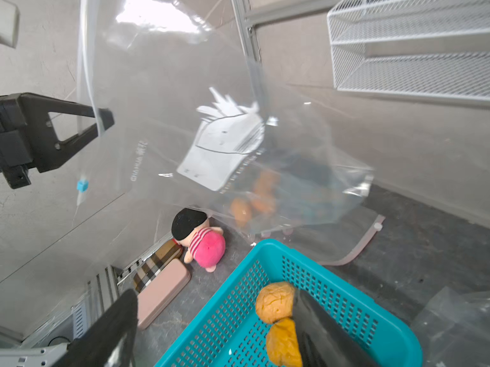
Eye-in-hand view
Tell me the sideways distance I'd have to cover to line up with the teal basket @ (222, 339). Answer in inches. Format: JSON Use signs: + is right. Answer: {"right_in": 0.2}
How far must I push the gripper forward so the fingertips line up with the teal basket? Answer in inches. Format: JSON Answer: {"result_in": 6.9}
Need the vertical delta between the gripper's pointing axis and the teal basket in tool coordinates. Answer in inches. Format: JSON Use signs: + is up. Answer: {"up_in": -14.2}
